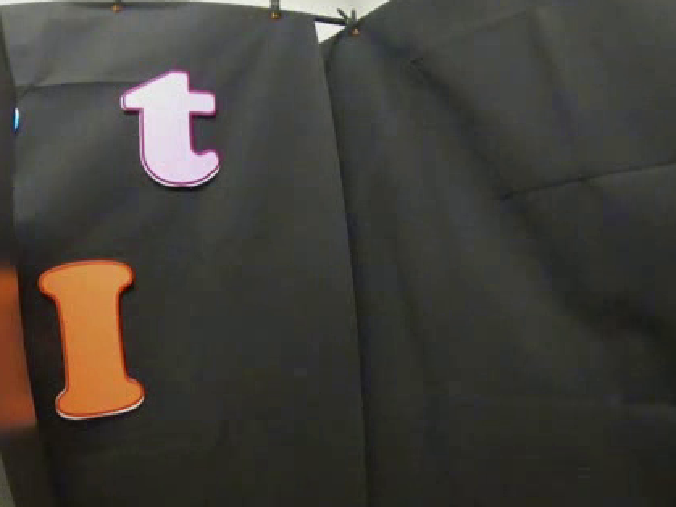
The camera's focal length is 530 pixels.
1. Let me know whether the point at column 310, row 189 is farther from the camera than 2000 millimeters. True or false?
false
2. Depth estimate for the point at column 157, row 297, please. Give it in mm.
938 millimeters.
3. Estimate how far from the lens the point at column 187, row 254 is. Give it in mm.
I'd estimate 983 millimeters.
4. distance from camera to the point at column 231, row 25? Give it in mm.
1152 millimeters or so.
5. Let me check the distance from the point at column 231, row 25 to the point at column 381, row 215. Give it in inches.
25.6 inches or so.
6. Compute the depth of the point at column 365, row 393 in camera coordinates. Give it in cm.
109.6 centimeters from the camera.
